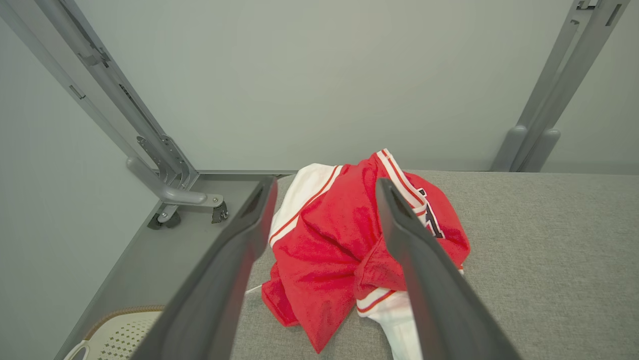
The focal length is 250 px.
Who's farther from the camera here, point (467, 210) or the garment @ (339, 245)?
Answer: point (467, 210)
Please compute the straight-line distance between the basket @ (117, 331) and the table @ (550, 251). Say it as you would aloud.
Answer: seven hundred sixty-four millimetres
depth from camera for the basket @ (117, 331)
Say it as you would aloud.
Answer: five hundred nine millimetres
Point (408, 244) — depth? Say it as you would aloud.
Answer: seventy-three millimetres
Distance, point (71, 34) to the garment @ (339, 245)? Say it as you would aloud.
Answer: seven hundred forty-eight millimetres
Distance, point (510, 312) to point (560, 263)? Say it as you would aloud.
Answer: eighty-one millimetres
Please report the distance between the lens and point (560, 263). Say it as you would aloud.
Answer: two hundred forty-two millimetres
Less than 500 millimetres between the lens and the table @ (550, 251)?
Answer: yep
